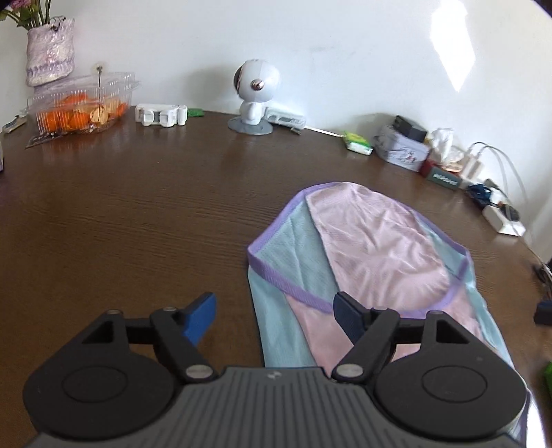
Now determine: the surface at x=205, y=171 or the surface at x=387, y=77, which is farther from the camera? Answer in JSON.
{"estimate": "surface at x=387, y=77"}
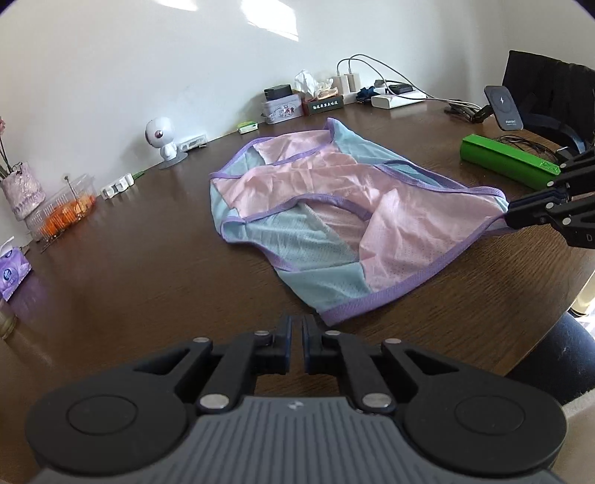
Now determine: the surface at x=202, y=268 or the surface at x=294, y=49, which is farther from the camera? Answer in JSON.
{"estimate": "surface at x=294, y=49"}
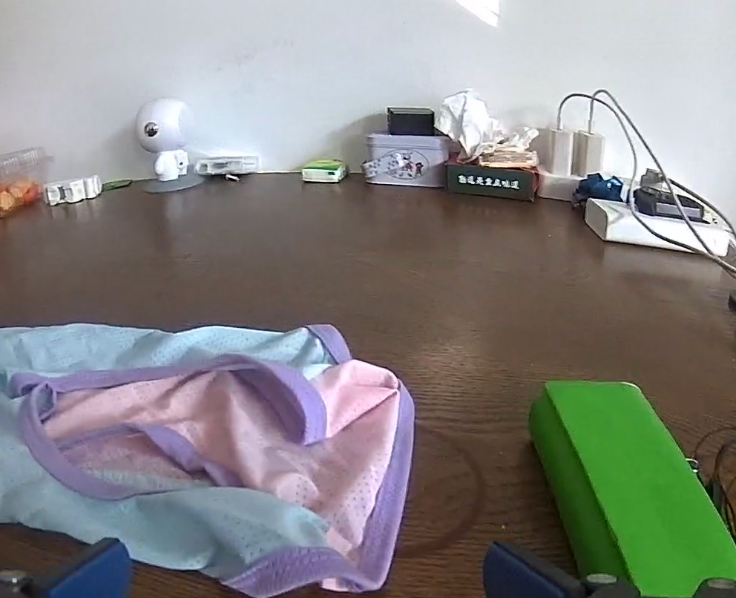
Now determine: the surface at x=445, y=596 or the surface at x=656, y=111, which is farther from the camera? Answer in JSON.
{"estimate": "surface at x=656, y=111"}
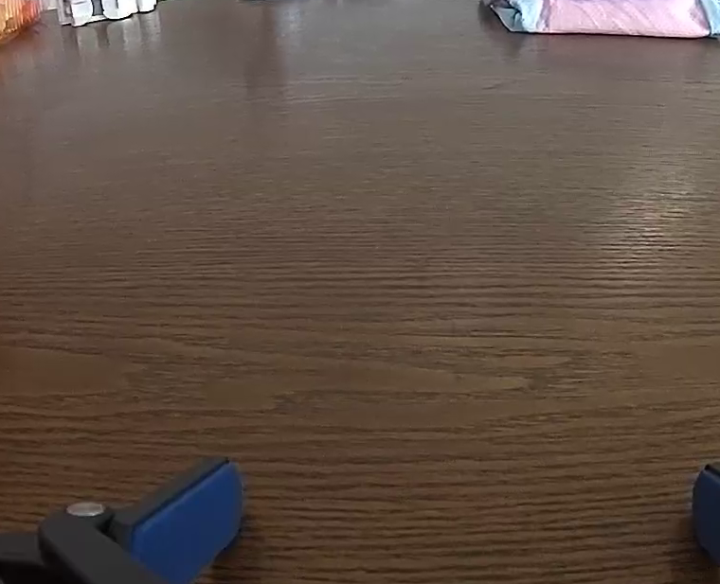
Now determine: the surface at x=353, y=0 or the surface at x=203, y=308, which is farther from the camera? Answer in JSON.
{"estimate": "surface at x=353, y=0"}
